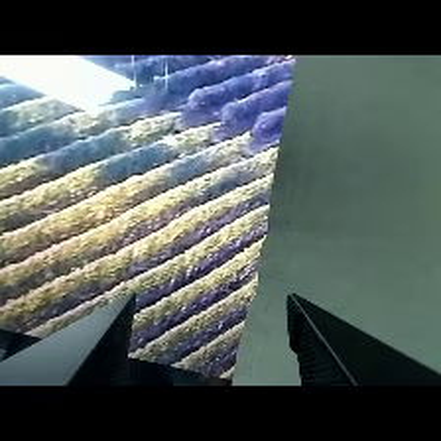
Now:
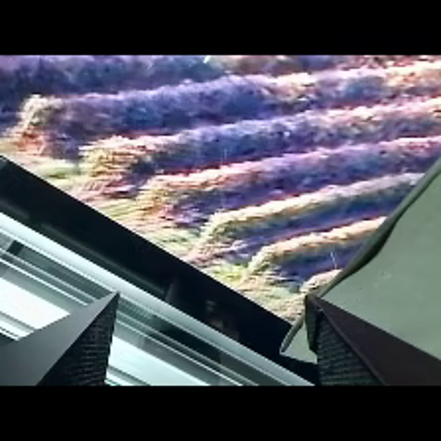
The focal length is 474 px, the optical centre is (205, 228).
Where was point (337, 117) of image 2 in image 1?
[151, 210]
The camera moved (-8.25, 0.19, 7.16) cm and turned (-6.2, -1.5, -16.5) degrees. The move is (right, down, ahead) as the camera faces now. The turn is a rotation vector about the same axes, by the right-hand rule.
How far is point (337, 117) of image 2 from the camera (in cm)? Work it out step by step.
Same point in image 1: (151, 210)
Lens distortion: small
Without the rotation = (151, 210) rotated by (6.2, 1.5, 16.5) degrees = (178, 146)
Disparity in x = 178 − 337 = -159 px
Pixels from centre = 178 − 205 = -27 px
Depth = (focal length × move right − pixels from centre × move ahead) / disparity = (474 × (-8.25) − (-27) × 7.16) / (-159) = (-3910.5 − (-193.32)) / (-159) = -3717.18 / (-159) = 23.4 cm
